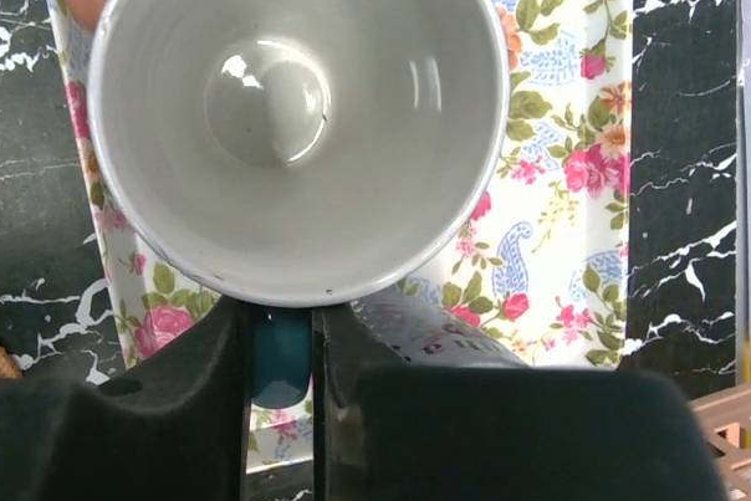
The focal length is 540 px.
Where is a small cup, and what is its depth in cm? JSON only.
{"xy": [299, 75], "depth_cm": 14.7}
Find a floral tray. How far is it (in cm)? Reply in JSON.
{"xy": [526, 276], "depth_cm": 24.1}
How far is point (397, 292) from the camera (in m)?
0.222
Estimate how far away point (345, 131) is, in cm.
14.8
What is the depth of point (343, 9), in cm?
12.6
